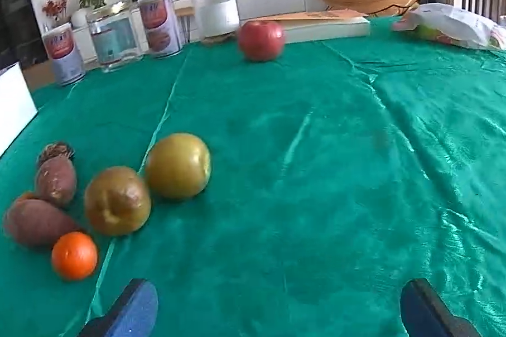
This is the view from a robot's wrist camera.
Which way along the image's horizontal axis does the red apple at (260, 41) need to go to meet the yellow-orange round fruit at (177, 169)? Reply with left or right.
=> left
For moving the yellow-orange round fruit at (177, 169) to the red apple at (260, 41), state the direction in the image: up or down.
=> up
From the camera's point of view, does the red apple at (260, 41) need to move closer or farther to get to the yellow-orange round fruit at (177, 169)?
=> closer
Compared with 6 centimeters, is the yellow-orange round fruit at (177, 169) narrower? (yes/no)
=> yes
